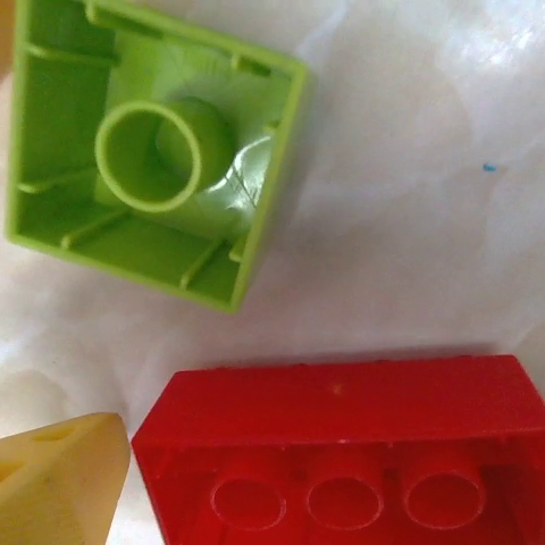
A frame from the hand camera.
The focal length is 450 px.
If the camera were pointing due south, would the lime brick at (154, 148) be west or east of the upturned red brick at (348, 443)?
east
Going left to right through the image, is the upturned red brick at (348, 443) the first of the upturned red brick at (348, 443) and the lime brick at (154, 148) you would count?
no
